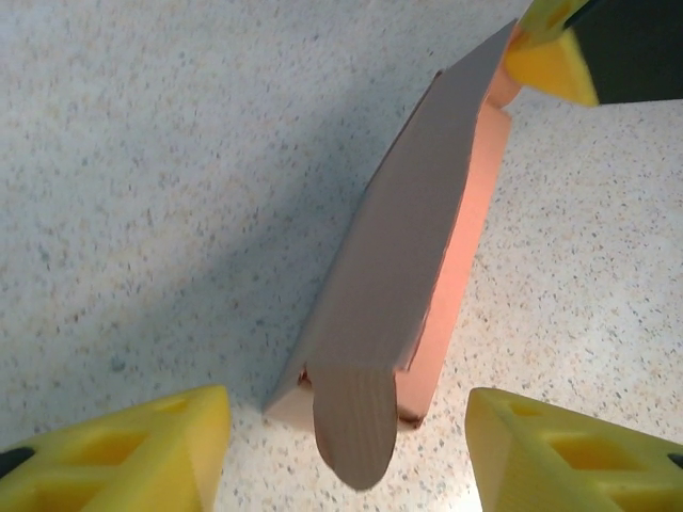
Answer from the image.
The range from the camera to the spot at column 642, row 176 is 36 cm.
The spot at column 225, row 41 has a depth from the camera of 31 cm.
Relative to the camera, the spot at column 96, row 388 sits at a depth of 20 cm.
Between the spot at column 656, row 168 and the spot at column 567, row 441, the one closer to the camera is the spot at column 567, row 441.
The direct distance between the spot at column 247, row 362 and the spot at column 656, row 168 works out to 38 cm.
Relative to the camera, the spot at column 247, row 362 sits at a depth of 22 cm.
